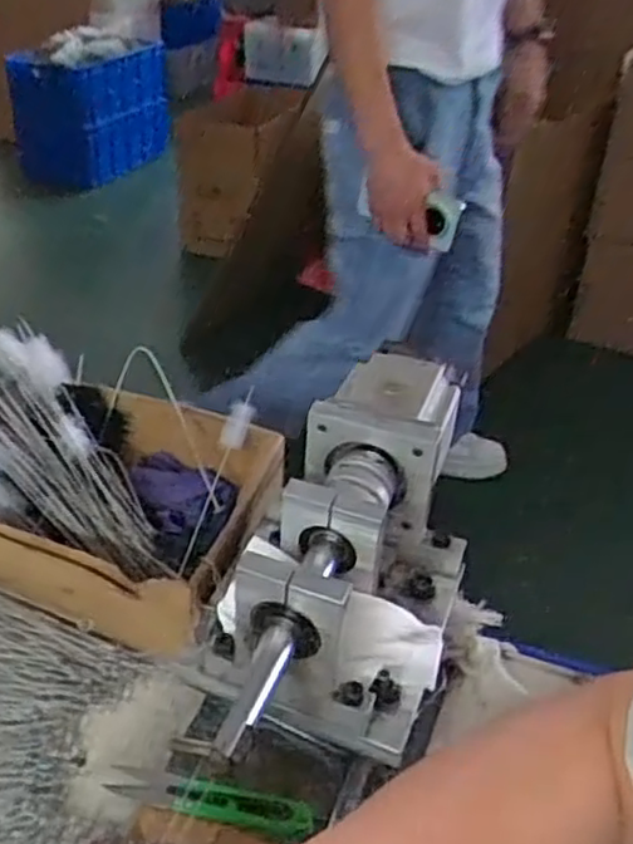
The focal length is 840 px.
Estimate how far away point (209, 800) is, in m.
0.474
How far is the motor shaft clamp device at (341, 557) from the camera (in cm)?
52.4
